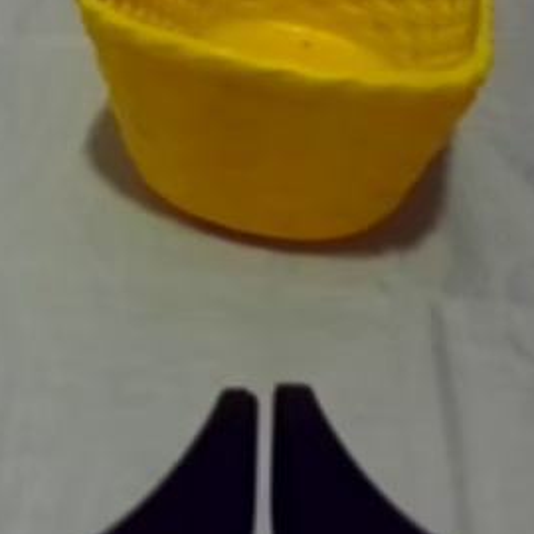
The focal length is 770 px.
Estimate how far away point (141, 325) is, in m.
0.31
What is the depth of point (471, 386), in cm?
31.8
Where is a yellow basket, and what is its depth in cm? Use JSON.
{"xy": [283, 8], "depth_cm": 46.4}
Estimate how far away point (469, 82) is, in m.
0.28
